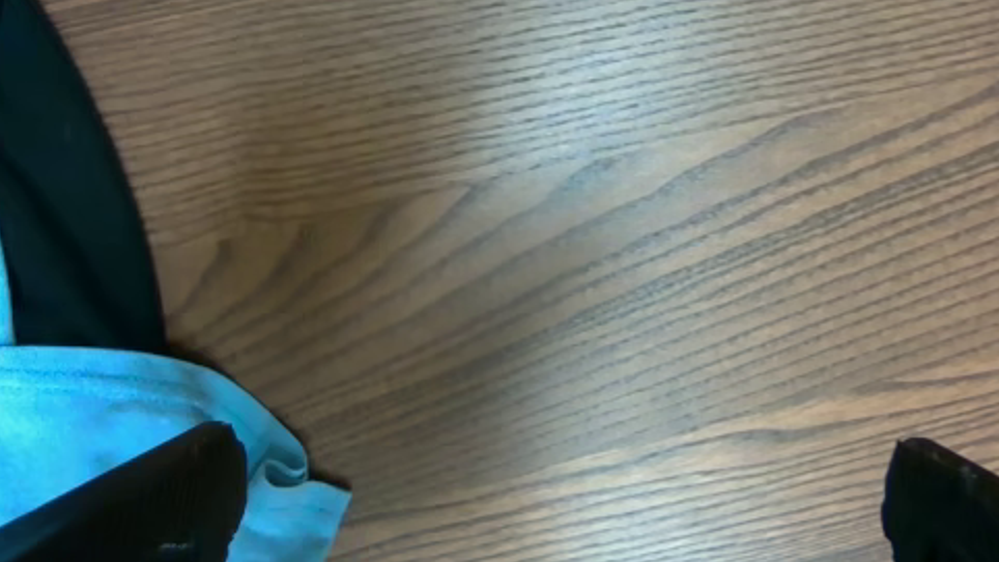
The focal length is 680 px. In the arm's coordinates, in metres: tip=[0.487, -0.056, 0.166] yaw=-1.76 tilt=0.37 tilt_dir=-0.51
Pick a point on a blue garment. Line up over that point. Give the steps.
Blue garment: pixel (25, 415)
Spot straight below the gripper: (514, 266)
Gap right in the image ≈ -0.163 m
Gap up in the image ≈ -0.043 m
Image right, in the arm's axes = (cos(yaw), sin(yaw)) = (cos(-1.76), sin(-1.76)) = (-0.188, -0.982)
Image up, in the arm's axes = (-sin(yaw), cos(yaw)) = (0.982, -0.188)
Move = gap right × image right + gap up × image up = -0.163 × (-0.188, -0.982) + (-0.043) × (0.982, -0.188) = (-0.012, 0.168) m
Target = tip + move = (0.487, -0.056) + (-0.012, 0.168) = (0.475, 0.112) m
Distance to move = √((-0.012)² + 0.168²) = 0.168 m
Lined up already (within 0.02 m)? 0.168 ≥ 0.02, so no
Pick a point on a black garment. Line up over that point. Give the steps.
Black garment: pixel (86, 303)
Spot straight below the gripper: (514, 266)
Gap right in the image ≈ -0.148 m
Gap up in the image ≈ -0.008 m
Image right, in the arm's axes = (cos(yaw), sin(yaw)) = (cos(-1.76), sin(-1.76)) = (-0.188, -0.982)
Image up, in the arm's axes = (-sin(yaw), cos(yaw)) = (0.982, -0.188)
Move = gap right × image right + gap up × image up = -0.148 × (-0.188, -0.982) + (-0.008) × (0.982, -0.188) = (0.020, 0.147) m
Target = tip + move = (0.487, -0.056) + (0.020, 0.147) = (0.507, 0.091) m
Distance to move = √(0.020² + 0.147²) = 0.148 m
Lined up already (within 0.02 m)? 0.148 ≥ 0.02, so no
